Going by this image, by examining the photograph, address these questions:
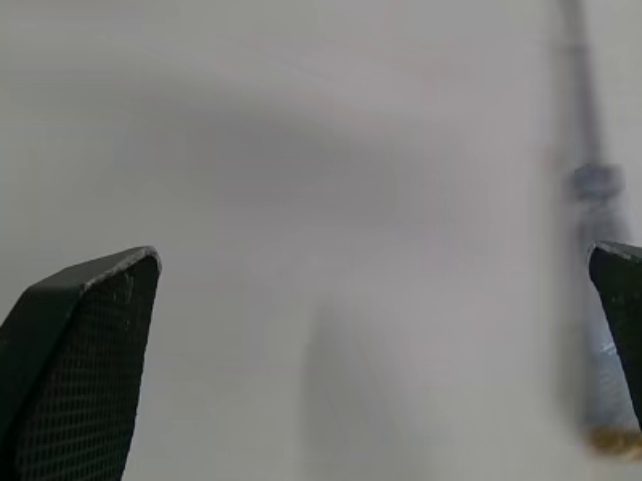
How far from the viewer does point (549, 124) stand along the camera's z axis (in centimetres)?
16.9

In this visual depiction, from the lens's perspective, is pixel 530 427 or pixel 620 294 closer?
pixel 620 294

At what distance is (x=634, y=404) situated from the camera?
0.089 meters

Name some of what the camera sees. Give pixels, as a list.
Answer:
- thin metal rod [589,297]

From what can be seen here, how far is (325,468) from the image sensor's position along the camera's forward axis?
0.455 feet

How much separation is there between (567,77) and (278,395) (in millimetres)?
117

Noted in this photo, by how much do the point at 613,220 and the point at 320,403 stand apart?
88mm

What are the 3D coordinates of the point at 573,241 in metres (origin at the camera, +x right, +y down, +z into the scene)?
(0.064, 0.000, 0.159)

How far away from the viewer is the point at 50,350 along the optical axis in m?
0.064

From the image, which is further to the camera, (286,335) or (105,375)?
(286,335)

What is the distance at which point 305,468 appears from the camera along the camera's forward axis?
0.138 metres

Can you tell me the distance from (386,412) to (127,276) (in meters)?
0.078

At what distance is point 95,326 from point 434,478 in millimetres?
94

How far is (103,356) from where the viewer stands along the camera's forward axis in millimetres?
76

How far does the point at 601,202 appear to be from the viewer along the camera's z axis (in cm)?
16.2

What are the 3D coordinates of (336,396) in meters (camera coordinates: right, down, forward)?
(0.003, 0.035, 0.145)

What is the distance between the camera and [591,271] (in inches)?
4.03
